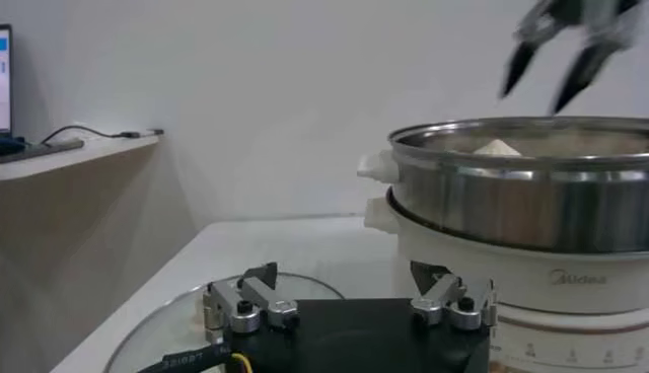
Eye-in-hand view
- the steamer near [528, 204] distance from point [150, 191]: 30.3 inches
- straight-line distance point [352, 161] to point [491, 51]: 13.7 inches
- estimated depth of point [150, 191]: 30.4 inches
